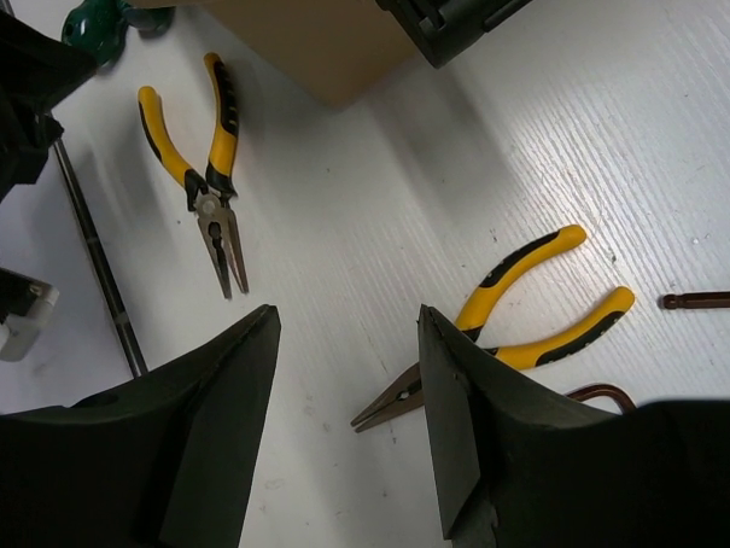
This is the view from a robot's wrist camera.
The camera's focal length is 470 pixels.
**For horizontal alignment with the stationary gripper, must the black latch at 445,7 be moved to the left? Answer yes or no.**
Yes.

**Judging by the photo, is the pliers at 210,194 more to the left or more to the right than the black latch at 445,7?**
left

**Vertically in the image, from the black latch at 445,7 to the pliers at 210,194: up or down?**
down

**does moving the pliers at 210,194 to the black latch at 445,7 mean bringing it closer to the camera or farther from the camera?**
closer

